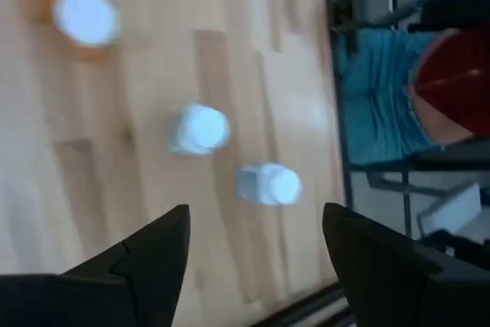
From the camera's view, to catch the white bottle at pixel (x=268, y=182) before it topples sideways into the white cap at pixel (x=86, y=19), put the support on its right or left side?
Left.
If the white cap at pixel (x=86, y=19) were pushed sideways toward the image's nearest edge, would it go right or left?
Left.
